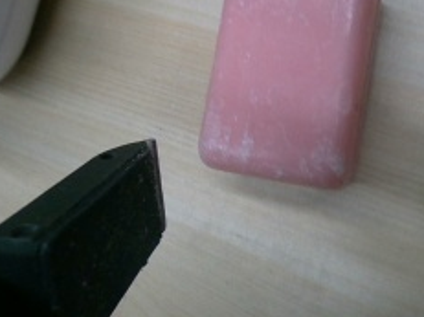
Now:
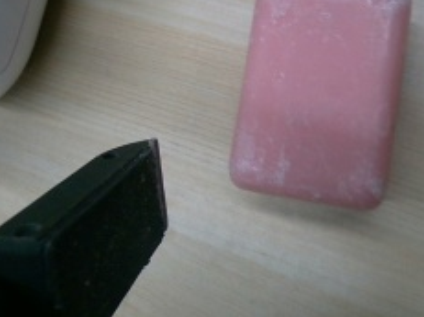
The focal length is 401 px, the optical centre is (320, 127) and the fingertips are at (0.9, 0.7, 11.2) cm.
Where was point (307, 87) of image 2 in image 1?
[271, 66]
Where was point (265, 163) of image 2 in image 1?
[230, 142]
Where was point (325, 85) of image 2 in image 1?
[289, 64]
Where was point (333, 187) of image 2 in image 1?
[294, 164]
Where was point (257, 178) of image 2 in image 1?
[223, 156]
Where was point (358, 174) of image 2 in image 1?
[319, 152]
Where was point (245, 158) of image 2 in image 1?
[212, 137]
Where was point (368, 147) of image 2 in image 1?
[328, 124]
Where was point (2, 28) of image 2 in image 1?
out of view
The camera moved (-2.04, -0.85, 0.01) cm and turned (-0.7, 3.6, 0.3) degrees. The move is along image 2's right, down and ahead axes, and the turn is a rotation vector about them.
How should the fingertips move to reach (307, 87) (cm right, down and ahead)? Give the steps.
Same point in image 1: (271, 66)
Lens distortion: small
Corrected for the turn = (271, 66) rotated by (0.7, -3.6, -0.3) degrees = (245, 61)
Parallax in x = 245 - 307 = -62 px
Pixels from centre = 245 - 320 = -75 px
Depth = (focal length · move right - pixels from centre · move ahead) / parallax = (401 · (-2.04) - (-75) · 0.01) / (-62) = (-818.04 - (-0.75)) / (-62) = -817.29 / (-62) = 13.2 cm
Right of the camera = (x - centre x) · depth / focal length = (307 - 320) · 13.2 / 401 = -0.4 cm
Down from the camera = (y - centre y) · depth / focal length = (87 - 127) · 13.2 / 401 = -1.3 cm
From the fingertips = (right, down, depth) - fingertips = (-0.4, -1.3, 13.2) - (0.9, 0.7, 11.2) = (-1.3, -2.0, 2.0) cm
Between the fingers? no
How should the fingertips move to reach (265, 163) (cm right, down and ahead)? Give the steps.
Same point in image 1: (230, 142)
Lens distortion: small
Corrected for the turn = (230, 142) rotated by (0.7, -3.6, -0.3) degrees = (203, 138)
Parallax in x = 203 - 265 = -62 px
Pixels from centre = 203 - 320 = -117 px
Depth = (focal length · move right - pixels from centre · move ahead) / parallax = (401 · (-2.04) - (-117) · 0.01) / (-62) = (-818.04 - (-1.17)) / (-62) = -816.87 / (-62) = 13.2 cm
Right of the camera = (x - centre x) · depth / focal length = (265 - 320) · 13.2 / 401 = -1.8 cm
Down from the camera = (y - centre y) · depth / focal length = (163 - 127) · 13.2 / 401 = 1.2 cm
From the fingertips = (right, down, depth) - fingertips = (-1.8, 1.2, 13.2) - (0.9, 0.7, 11.2) = (-2.7, 0.5, 2.0) cm
Between the fingers? no
